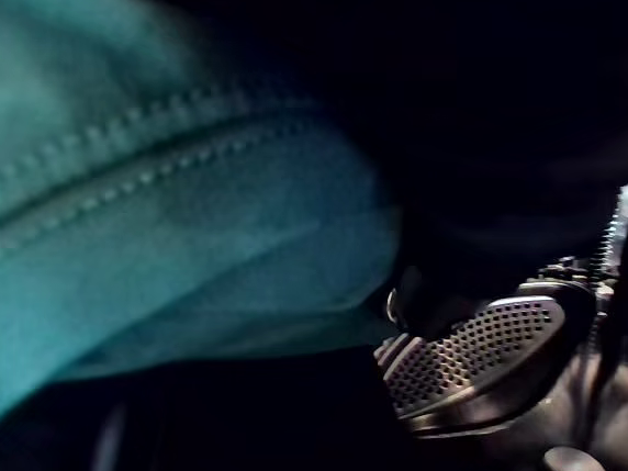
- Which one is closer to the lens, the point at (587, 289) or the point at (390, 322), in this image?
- Of the point at (587, 289) and the point at (390, 322), the shallower in depth is the point at (390, 322).
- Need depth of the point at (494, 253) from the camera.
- The camera is separated from the point at (494, 253) by 3.0 inches.
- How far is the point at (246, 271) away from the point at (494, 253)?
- The segment joining the point at (246, 271) and the point at (494, 253) has a length of 2.2 inches.
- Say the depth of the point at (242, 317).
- In this image, the depth of the point at (242, 317) is roughly 2.5 inches.
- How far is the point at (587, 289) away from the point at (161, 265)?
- distance from the point at (587, 289) to the point at (161, 265) is roughly 18.8 inches
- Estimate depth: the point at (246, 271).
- From where the picture was taken, the point at (246, 271) is about 2.6 inches away.
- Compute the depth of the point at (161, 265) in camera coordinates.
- The camera sees the point at (161, 265) at a depth of 2.4 inches.
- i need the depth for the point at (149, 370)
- The camera sees the point at (149, 370) at a depth of 2.4 inches.
